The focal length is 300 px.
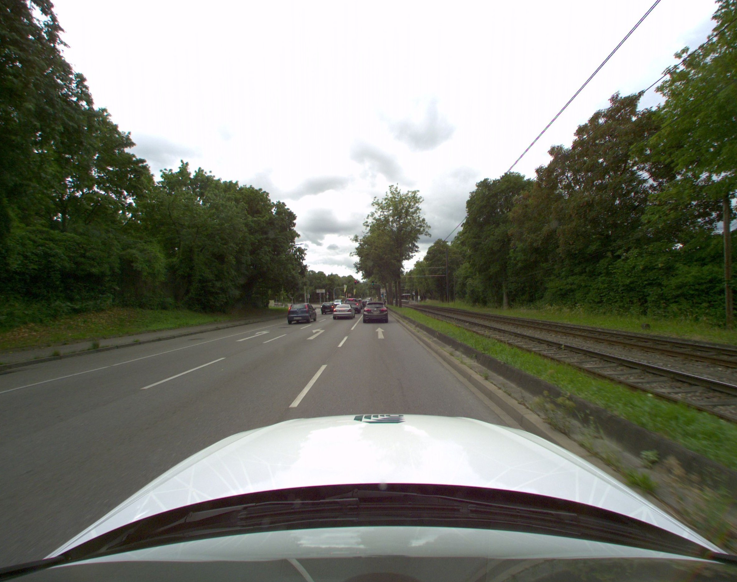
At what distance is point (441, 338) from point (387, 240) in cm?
3557

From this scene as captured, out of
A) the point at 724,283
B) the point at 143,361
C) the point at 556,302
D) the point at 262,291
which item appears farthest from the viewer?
the point at 262,291

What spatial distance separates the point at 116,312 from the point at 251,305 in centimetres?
1982

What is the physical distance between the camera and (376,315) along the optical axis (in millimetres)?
20171

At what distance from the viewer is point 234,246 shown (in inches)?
1113

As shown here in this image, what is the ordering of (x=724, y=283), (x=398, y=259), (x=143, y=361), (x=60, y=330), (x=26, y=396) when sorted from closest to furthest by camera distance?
(x=26, y=396), (x=143, y=361), (x=724, y=283), (x=60, y=330), (x=398, y=259)

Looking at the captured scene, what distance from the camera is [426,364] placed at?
7.11 m

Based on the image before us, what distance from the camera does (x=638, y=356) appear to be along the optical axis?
8.00m

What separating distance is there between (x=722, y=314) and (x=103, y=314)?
30.0 m

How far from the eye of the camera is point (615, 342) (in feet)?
33.4

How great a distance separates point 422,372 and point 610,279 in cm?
1759

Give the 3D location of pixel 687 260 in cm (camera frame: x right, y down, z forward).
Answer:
(1512, -143, 1406)

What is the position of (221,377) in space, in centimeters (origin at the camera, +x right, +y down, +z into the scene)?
(-308, 179, 637)

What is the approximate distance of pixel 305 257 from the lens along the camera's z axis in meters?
46.8

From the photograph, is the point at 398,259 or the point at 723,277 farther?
the point at 398,259

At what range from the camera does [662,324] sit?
1303 cm

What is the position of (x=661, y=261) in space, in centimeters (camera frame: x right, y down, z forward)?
(1420, -138, 1439)

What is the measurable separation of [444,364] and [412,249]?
125 ft

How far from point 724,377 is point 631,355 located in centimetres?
232

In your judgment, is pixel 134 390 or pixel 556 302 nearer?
pixel 134 390

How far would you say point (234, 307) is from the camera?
1283 inches

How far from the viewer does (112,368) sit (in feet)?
25.9

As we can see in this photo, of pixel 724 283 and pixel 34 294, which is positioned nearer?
pixel 724 283
